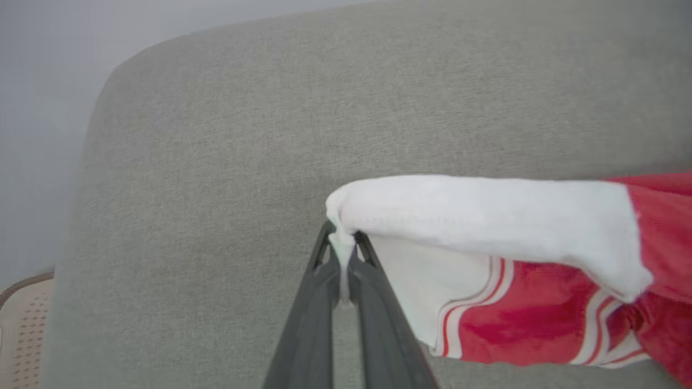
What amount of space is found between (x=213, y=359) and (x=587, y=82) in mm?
367

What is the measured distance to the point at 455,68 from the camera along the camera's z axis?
0.781 ft

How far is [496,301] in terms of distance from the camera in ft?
0.53

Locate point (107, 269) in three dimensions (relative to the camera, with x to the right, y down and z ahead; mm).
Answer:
(-192, 67, 207)

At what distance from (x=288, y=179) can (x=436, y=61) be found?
0.567 ft

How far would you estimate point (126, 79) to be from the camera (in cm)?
29.4

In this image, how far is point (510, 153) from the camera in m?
0.20

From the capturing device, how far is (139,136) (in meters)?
0.26

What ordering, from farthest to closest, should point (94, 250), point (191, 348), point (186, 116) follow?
point (186, 116)
point (94, 250)
point (191, 348)

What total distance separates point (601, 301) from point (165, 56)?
45.3 centimetres

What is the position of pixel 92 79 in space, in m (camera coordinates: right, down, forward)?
(-0.457, -0.194, 0.457)

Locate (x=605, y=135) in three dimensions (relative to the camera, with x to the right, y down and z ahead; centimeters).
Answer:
(20.5, -4.0, 20.1)

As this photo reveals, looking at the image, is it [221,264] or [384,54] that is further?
[384,54]

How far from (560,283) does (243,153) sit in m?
0.25

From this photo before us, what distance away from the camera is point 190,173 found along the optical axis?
23.0 cm

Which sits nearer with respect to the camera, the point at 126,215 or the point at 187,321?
the point at 187,321

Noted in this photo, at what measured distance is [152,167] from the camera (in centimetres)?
23.8

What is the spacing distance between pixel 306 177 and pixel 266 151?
46 millimetres

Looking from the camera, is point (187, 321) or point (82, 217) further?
point (82, 217)

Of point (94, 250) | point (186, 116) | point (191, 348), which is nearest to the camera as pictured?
point (191, 348)

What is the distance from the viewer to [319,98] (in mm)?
243

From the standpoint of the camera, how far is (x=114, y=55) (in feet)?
1.40

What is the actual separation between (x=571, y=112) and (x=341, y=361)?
259mm
